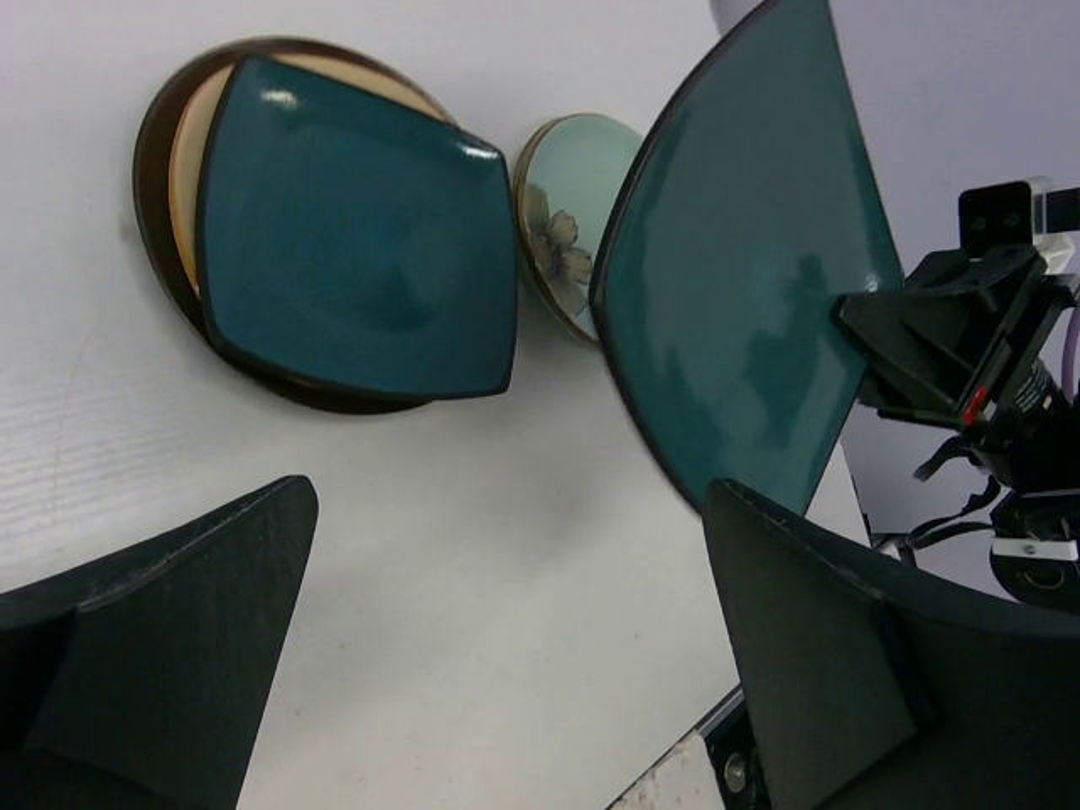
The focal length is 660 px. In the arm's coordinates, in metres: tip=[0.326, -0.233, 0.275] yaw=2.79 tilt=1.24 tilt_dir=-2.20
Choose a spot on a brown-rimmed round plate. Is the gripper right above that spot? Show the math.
Brown-rimmed round plate: at (156, 139)
Going straight down, the gripper lands at: (225, 543)
Offset right in the picture ≈ -0.064 m
Offset up in the picture ≈ 0.184 m
Picture right, in the arm's axes = (cos(yaw), sin(yaw)) = (cos(2.79), sin(2.79)) = (-0.939, 0.344)
Picture up, in the arm's axes = (-sin(yaw), cos(yaw)) = (-0.344, -0.939)
Move = offset right × picture right + offset up × picture up = -0.064 × (-0.939, 0.344) + 0.184 × (-0.344, -0.939) = (-0.003, -0.195) m
New position = tip + move = (0.326, -0.233) + (-0.003, -0.195) = (0.323, -0.428) m
Length of the move = √((-0.003)² + (-0.195)²) = 0.195 m
Lined up (within 0.02 m)? 0.195 ≥ 0.02, so no
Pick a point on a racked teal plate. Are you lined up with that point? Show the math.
Racked teal plate: at (748, 218)
Going straight down, the gripper lands at: (225, 543)
Offset right in the picture ≈ 0.113 m
Offset up in the picture ≈ 0.113 m
Picture right, in the arm's axes = (cos(yaw), sin(yaw)) = (cos(2.79), sin(2.79)) = (-0.939, 0.344)
Picture up, in the arm's axes = (-sin(yaw), cos(yaw)) = (-0.344, -0.939)
Move = offset right × picture right + offset up × picture up = 0.113 × (-0.939, 0.344) + 0.113 × (-0.344, -0.939) = (-0.145, -0.067) m
New position = tip + move = (0.326, -0.233) + (-0.145, -0.067) = (0.181, -0.300) m
Length of the move = √((-0.145)² + (-0.067)²) = 0.160 m
Lined up (within 0.02 m)? 0.160 ≥ 0.02, so no
